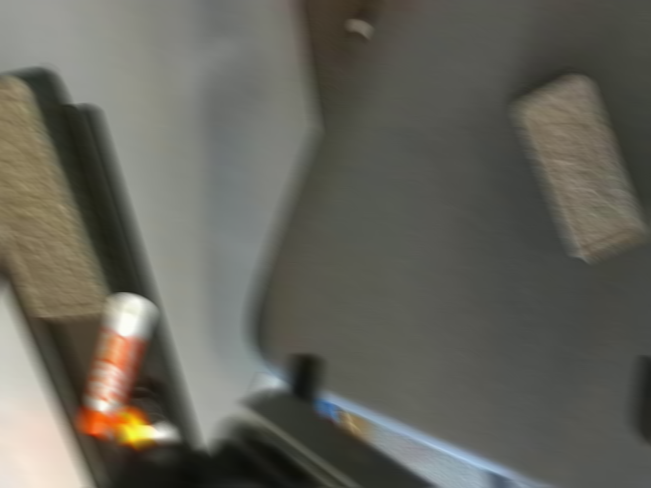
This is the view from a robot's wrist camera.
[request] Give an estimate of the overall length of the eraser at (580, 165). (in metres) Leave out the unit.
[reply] 0.137
